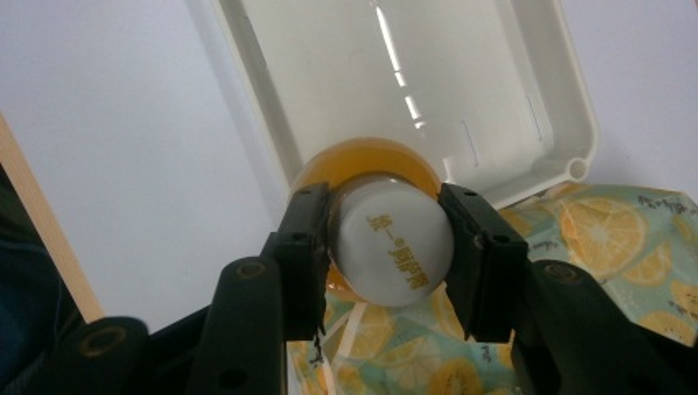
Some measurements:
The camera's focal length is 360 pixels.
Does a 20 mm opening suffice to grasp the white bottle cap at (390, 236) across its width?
No.
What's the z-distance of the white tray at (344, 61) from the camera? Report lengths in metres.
About 0.246 m.
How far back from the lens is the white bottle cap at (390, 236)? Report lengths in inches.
About 3.4 in.
